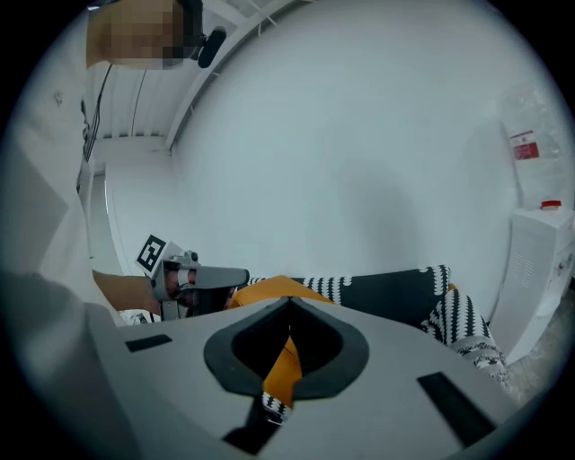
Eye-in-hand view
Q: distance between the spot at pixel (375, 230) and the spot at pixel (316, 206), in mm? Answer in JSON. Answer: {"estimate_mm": 335}
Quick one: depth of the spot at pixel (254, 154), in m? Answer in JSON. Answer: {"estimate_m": 0.872}
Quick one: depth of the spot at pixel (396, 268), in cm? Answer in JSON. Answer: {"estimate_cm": 57.6}
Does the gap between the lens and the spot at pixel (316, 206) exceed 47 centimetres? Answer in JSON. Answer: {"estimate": true}
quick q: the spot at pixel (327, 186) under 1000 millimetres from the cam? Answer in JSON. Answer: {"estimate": true}
